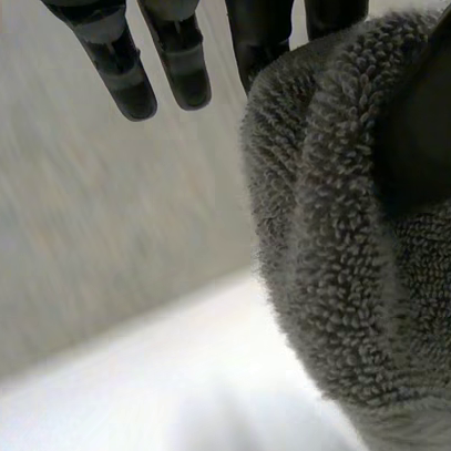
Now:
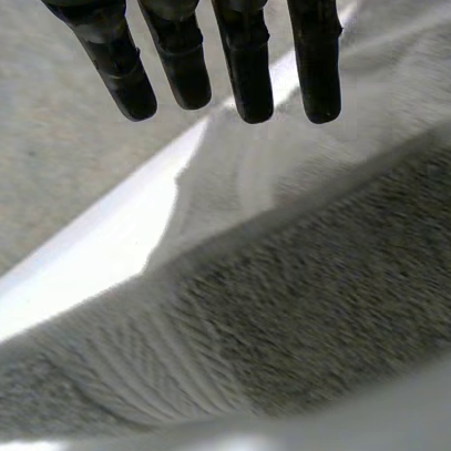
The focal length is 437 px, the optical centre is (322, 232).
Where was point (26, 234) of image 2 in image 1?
[105, 318]
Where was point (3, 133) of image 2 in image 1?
[122, 220]
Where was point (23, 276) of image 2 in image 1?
[90, 374]
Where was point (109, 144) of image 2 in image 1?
[210, 250]
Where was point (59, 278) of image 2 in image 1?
[127, 414]
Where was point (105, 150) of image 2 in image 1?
[205, 254]
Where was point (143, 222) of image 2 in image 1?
[230, 382]
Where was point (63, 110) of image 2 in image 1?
[181, 210]
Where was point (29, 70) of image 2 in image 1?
[165, 169]
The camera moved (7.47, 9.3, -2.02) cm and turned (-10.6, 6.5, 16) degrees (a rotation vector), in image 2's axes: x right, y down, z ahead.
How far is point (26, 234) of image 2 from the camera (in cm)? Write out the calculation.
Match in image 1: (105, 318)
Lens distortion: small
Without the rotation = (105, 318) rotated by (10.6, -6.5, -16) degrees = (71, 304)
Disparity in y = 304 - 234 = 70 px
Pixels from centre = 304 - 232 = 72 px
Depth = (focal length * move down - pixels from centre * move ahead) / disparity = (437 * 9.3 - 72 * (-2.02)) / 70 = (4064.1 - (-145.44)) / 70 = 4209.54 / 70 = 60.1 cm
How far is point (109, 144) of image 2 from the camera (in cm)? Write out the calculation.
Match in image 1: (210, 250)
Lens distortion: small
Without the rotation = (210, 250) rotated by (10.6, -6.5, -16) degrees = (154, 208)
Disparity in y = 208 - 144 = 64 px
Pixels from centre = 208 - 232 = -24 px
Depth = (focal length * move down - pixels from centre * move ahead) / disparity = (437 * 9.3 - (-24) * (-2.02)) / 64 = (4064.1 - 48.48) / 64 = 4015.62 / 64 = 62.7 cm
